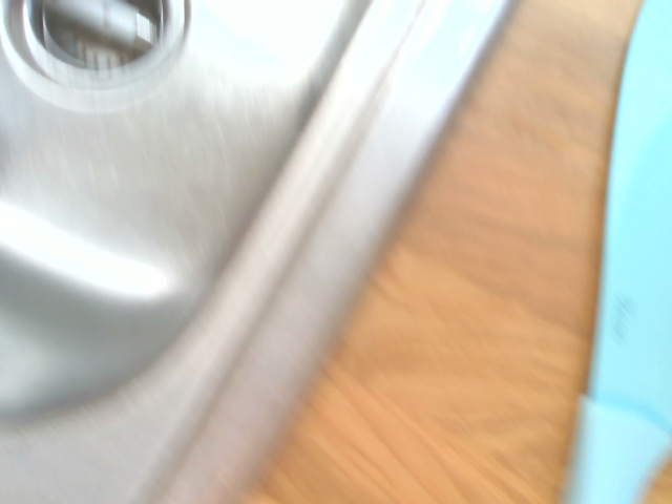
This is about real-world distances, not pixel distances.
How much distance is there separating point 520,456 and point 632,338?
0.177 ft

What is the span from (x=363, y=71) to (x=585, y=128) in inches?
2.99

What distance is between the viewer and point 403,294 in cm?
21.4

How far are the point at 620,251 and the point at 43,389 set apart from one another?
0.648ft

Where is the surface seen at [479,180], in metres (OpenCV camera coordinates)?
(0.048, -0.022, 0.214)

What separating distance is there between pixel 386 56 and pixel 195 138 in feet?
0.227

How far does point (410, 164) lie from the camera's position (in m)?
0.208

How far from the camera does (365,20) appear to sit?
0.699 ft

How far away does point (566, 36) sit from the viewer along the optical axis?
0.214 meters

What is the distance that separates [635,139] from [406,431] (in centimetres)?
12.3

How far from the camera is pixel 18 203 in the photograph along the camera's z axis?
21.5 centimetres

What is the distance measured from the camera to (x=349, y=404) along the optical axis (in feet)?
0.706

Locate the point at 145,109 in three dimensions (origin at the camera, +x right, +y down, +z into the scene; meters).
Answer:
(-0.064, -0.046, 0.215)

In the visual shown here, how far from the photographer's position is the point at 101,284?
215mm

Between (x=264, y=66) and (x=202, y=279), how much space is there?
0.244 ft

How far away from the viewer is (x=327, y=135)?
21.0 cm

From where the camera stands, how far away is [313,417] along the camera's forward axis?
0.707ft

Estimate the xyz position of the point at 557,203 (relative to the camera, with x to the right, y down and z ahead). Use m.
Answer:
(0.073, -0.014, 0.214)
